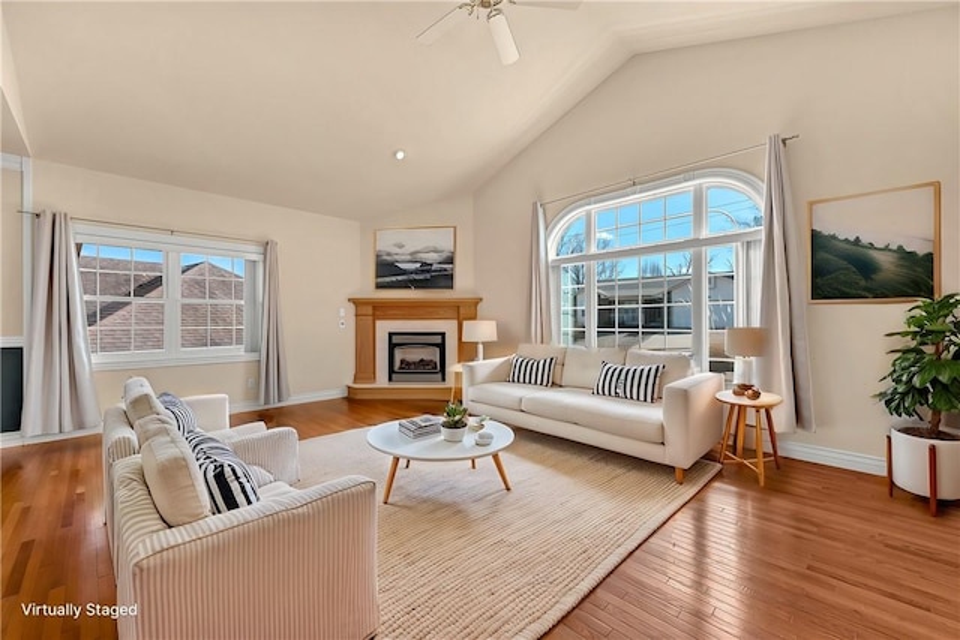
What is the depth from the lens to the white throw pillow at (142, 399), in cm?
192.9
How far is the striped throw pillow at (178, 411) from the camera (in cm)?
214.3
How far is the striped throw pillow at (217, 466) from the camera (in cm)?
137.4
